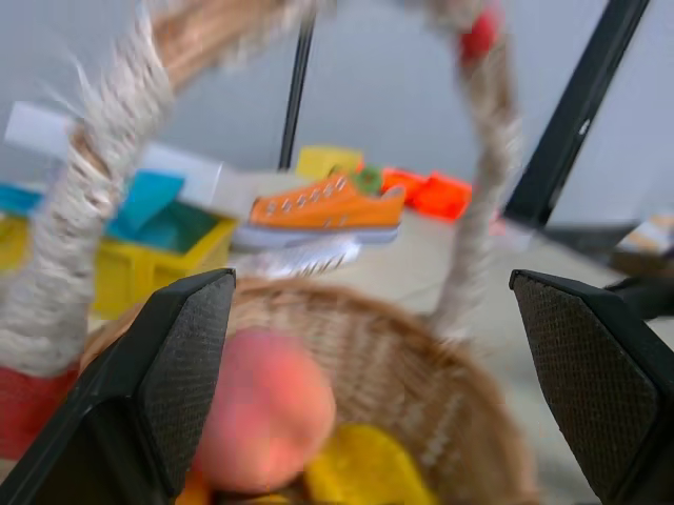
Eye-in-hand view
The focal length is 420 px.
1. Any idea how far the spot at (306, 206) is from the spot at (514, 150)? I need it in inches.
13.7 in
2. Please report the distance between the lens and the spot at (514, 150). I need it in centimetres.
18.0 cm
